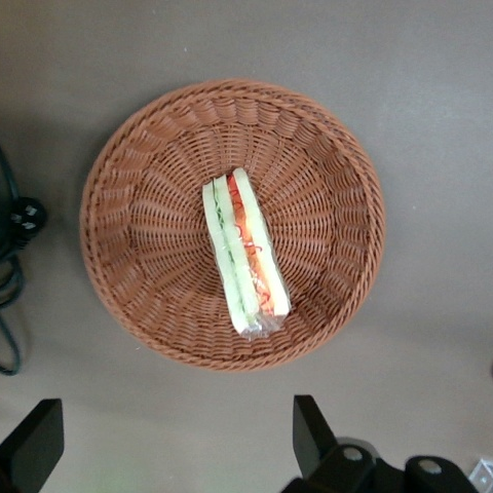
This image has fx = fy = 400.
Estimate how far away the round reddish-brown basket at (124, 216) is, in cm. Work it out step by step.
Real size ≈ 28.7 cm
Edges: (80, 225), (384, 225)
Size in the image = 384 − 80 = 304 px
Depth = focal length × real size ÷ size in the image = 400 × 28.7 ÷ 304 = 37.8 cm
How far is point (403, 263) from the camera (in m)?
0.45
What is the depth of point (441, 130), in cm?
40.0
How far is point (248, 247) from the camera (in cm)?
34.8
